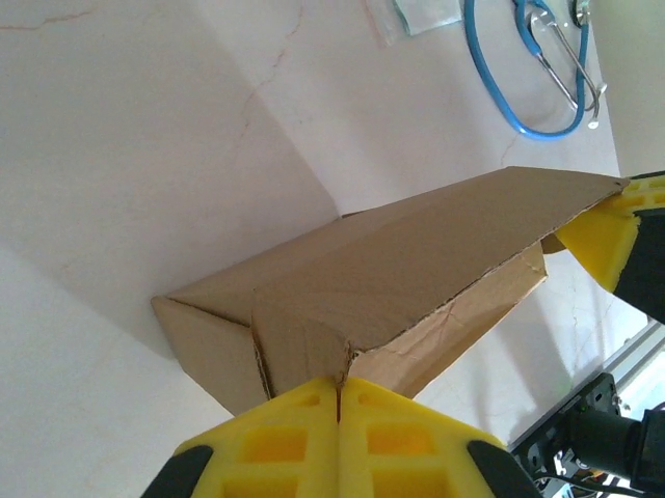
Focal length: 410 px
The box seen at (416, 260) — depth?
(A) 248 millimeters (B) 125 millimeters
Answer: B
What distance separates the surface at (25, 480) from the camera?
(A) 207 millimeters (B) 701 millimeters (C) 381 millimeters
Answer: A
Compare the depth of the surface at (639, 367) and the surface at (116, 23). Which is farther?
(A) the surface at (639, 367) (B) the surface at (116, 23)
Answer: A
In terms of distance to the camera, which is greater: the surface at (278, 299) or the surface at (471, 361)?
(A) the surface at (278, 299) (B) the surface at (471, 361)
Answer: B
